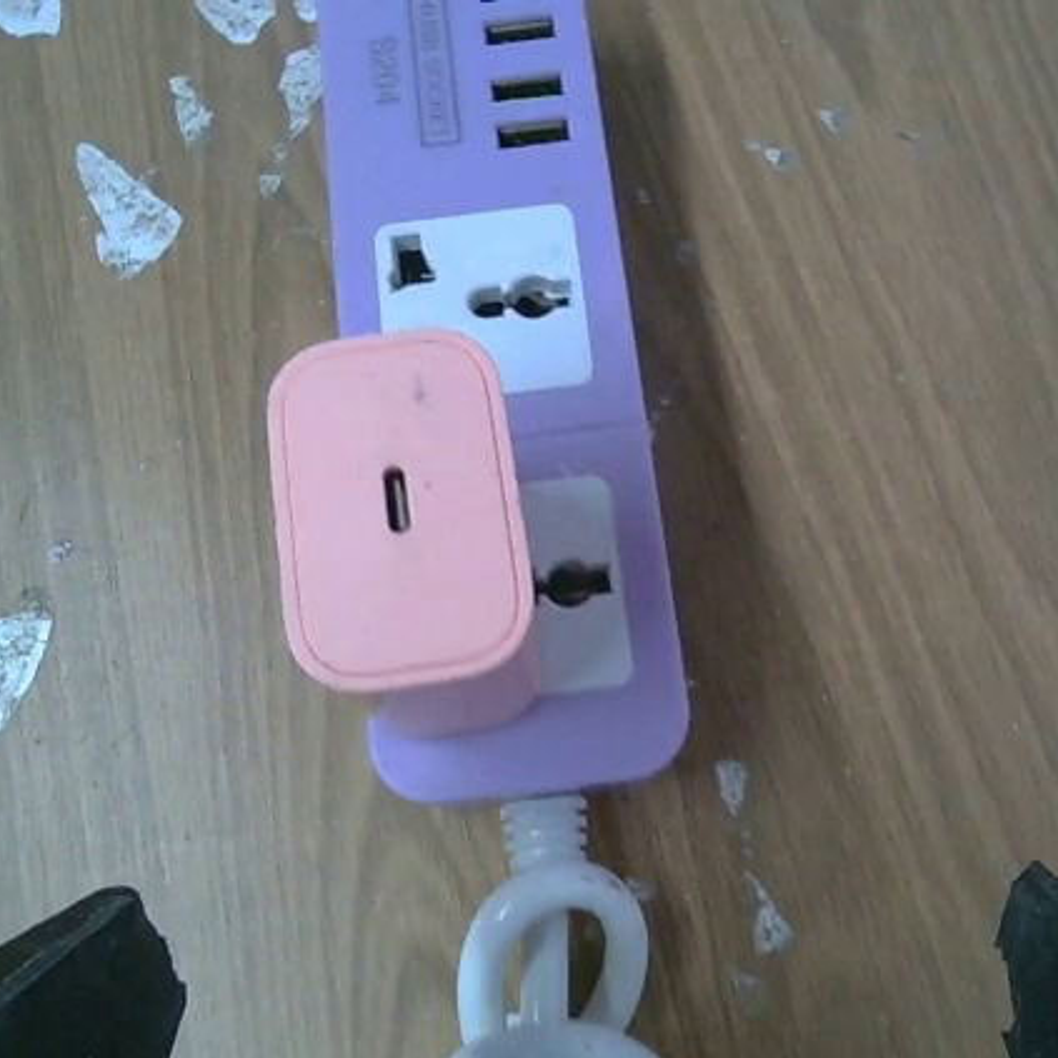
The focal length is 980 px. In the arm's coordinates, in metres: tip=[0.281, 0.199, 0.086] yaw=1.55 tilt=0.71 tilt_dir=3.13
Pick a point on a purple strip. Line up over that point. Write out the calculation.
Purple strip: at (619, 726)
Where the gripper would land: (592, 909)
Error right in the image ≈ 0.004 m
Error up in the image ≈ 0.026 m
Image right, in the arm's axes = (cos(yaw), sin(yaw)) = (cos(1.55), sin(1.55)) = (0.021, 1.000)
Image up, in the arm's axes = (-sin(yaw), cos(yaw)) = (-1.000, 0.021)
Move = error right · image right + error up · image up = 0.004 · (0.021, 1.000) + 0.026 · (-1.000, 0.021) = (-0.026, 0.005) m
Goal = tip + move = (0.281, 0.199) + (-0.026, 0.005) = (0.255, 0.204) m
Length of the move = √((-0.026)² + 0.005²) = 0.026 m
Lined up to begin with (within 0.02 m)? 0.026 ≥ 0.02, so no
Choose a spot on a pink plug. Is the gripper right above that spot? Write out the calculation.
Pink plug: at (406, 516)
Where the gripper would land: (592, 909)
Error right in the image ≈ -0.020 m
Error up in the image ≈ 0.046 m
Image right, in the arm's axes = (cos(yaw), sin(yaw)) = (cos(1.55), sin(1.55)) = (0.021, 1.000)
Image up, in the arm's axes = (-sin(yaw), cos(yaw)) = (-1.000, 0.021)
Move = error right · image right + error up · image up = -0.020 · (0.021, 1.000) + 0.046 · (-1.000, 0.021) = (-0.046, -0.019) m
Goal = tip + move = (0.281, 0.199) + (-0.046, -0.019) = (0.235, 0.180) m
Length of the move = √((-0.046)² + (-0.019)²) = 0.050 m
Lined up (within 0.02 m)? 0.050 ≥ 0.02, so no
